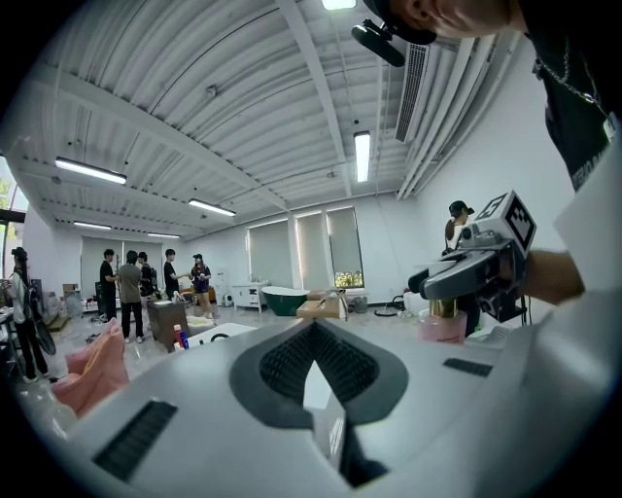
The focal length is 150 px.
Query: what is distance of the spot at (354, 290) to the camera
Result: approximately 3.6 m
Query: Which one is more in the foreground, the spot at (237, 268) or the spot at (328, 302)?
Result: the spot at (328, 302)
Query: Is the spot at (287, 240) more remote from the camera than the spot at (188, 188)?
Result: yes
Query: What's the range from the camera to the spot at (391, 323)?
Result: approximately 2.3 m
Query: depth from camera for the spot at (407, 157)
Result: approximately 2.1 m
